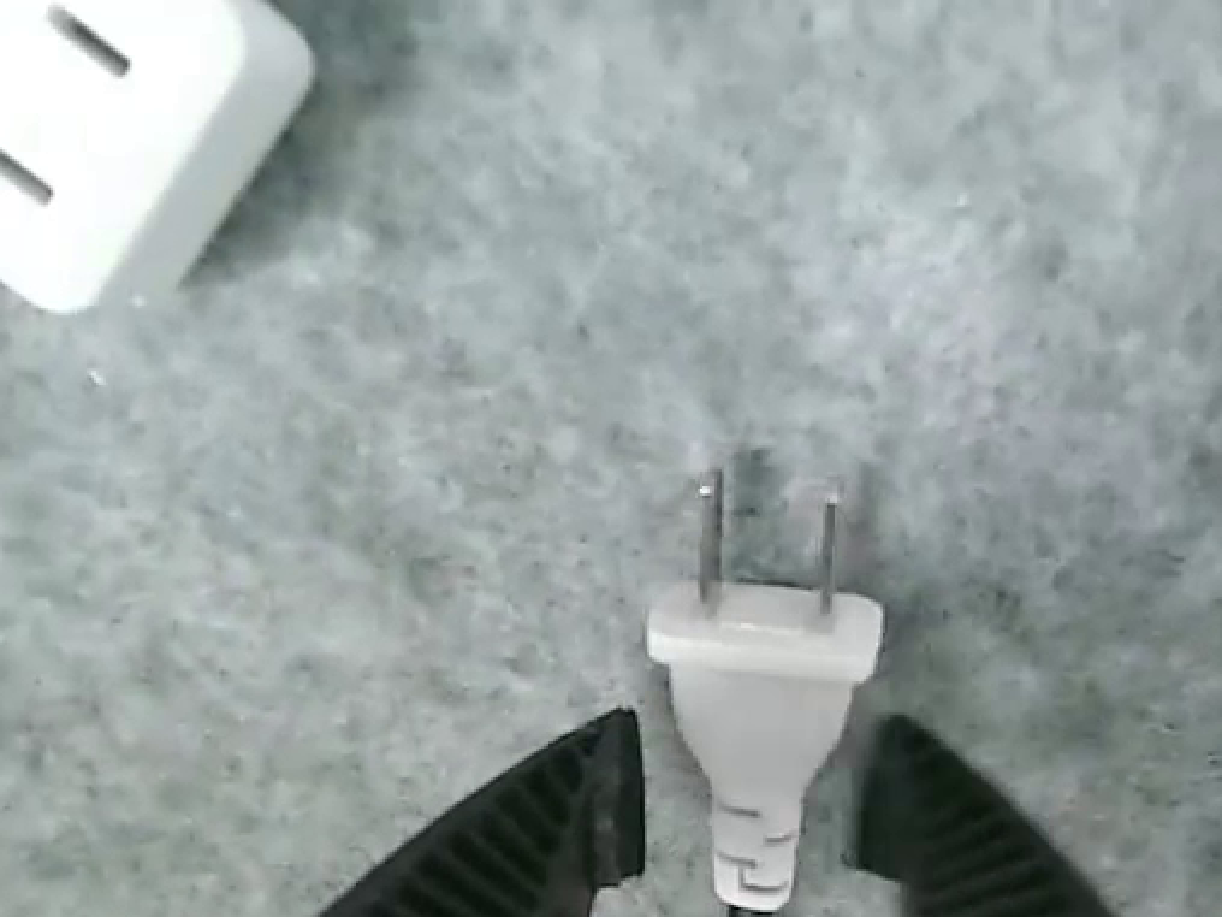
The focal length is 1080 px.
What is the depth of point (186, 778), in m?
0.132
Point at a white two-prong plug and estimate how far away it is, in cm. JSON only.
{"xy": [768, 660], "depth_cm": 11.5}
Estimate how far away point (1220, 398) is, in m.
0.116
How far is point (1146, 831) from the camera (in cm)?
13.6
